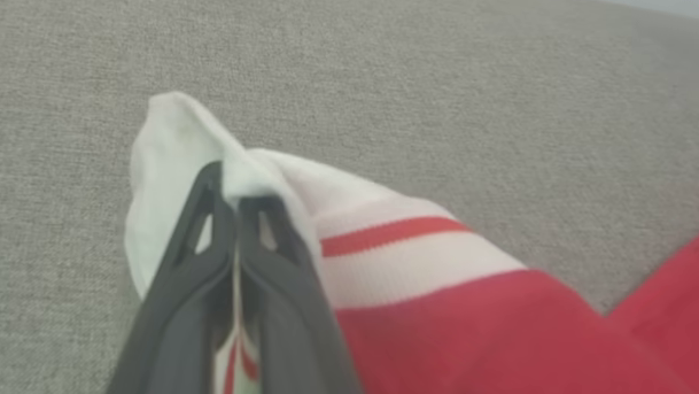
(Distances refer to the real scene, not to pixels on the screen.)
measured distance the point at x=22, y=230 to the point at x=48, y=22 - 11.7 cm
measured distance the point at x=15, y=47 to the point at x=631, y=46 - 36.4 cm
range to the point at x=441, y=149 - 24.3 cm
